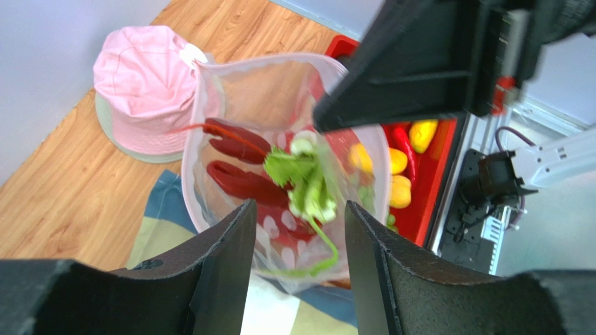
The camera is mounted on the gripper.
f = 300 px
> From this vantage point, how far off is the spot at (510, 184)?
A) 27.2cm B) 15.4cm C) 48.1cm
C) 48.1cm
> From this vantage point, how far off is the spot at (72, 223)?
A) 51.5cm B) 82.7cm
A) 51.5cm
> From this vantage point, how far off is the spot at (396, 77)?
A) 8.2cm B) 2.3cm C) 4.4cm D) 15.4cm
D) 15.4cm
> From this vantage point, how far off is the spot at (443, 141)?
A) 32.4cm B) 57.7cm
B) 57.7cm
